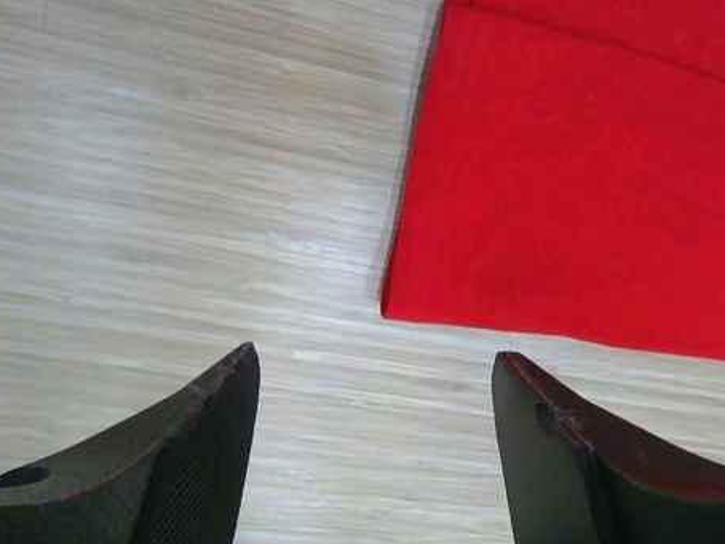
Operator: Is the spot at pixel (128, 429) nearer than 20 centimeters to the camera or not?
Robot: Yep.
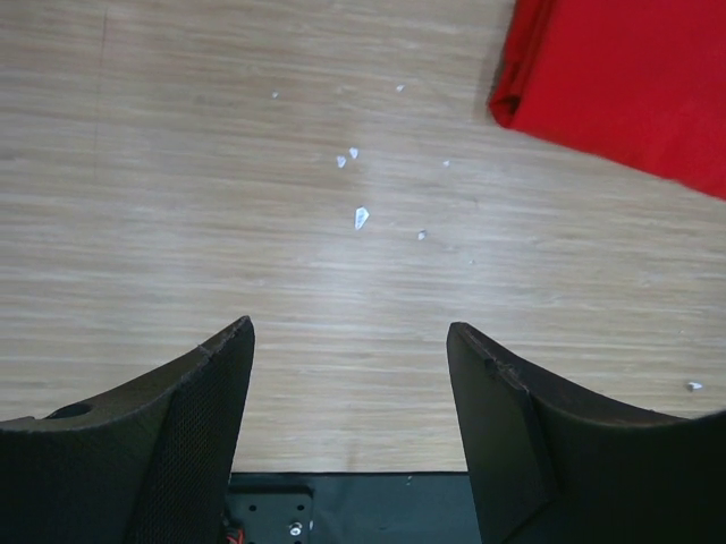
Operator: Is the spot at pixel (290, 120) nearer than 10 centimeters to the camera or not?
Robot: Nope.
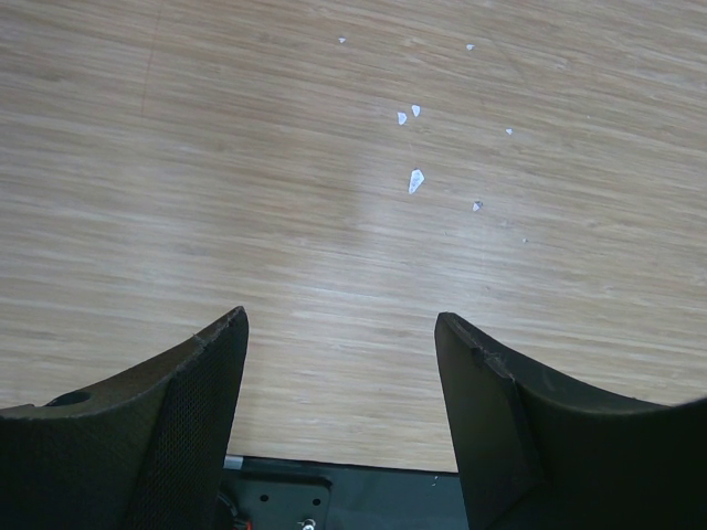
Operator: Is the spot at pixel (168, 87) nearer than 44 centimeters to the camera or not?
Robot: Yep.
